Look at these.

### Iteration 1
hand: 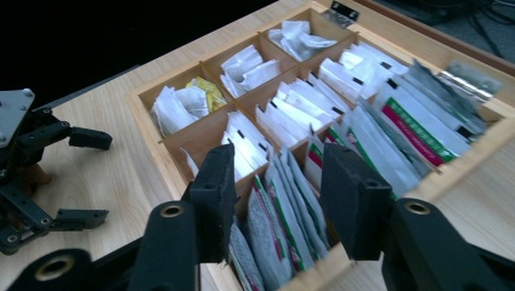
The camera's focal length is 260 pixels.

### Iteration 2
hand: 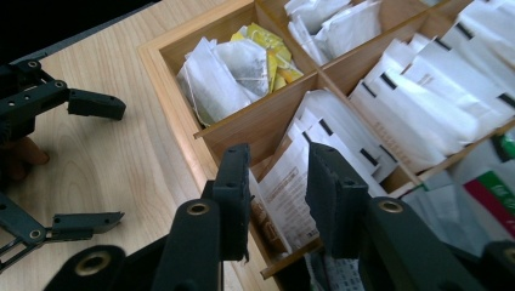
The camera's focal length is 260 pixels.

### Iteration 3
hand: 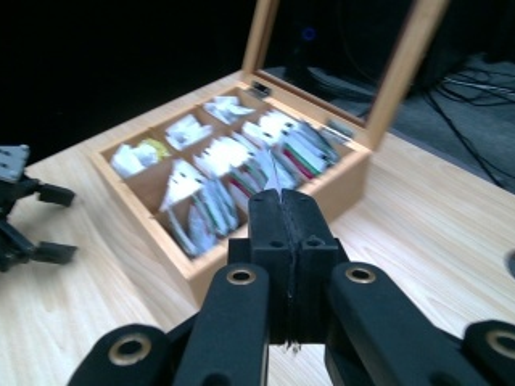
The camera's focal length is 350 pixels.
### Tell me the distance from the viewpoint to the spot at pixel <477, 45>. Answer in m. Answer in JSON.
{"result_m": 1.859}

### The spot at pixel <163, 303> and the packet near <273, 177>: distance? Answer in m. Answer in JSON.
{"result_m": 0.165}

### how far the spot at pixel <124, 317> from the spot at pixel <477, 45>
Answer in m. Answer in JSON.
{"result_m": 2.187}

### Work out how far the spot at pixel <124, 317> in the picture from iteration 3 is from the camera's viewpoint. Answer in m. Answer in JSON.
{"result_m": 0.339}

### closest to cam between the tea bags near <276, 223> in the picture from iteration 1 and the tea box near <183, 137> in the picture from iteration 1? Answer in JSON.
{"result": "tea bags"}

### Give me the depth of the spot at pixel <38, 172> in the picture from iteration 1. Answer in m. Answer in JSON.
{"result_m": 0.286}

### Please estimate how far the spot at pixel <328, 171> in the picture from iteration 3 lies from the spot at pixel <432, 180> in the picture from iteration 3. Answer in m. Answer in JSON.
{"result_m": 0.164}

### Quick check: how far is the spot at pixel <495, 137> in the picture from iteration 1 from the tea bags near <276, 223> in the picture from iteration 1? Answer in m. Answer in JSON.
{"result_m": 0.155}

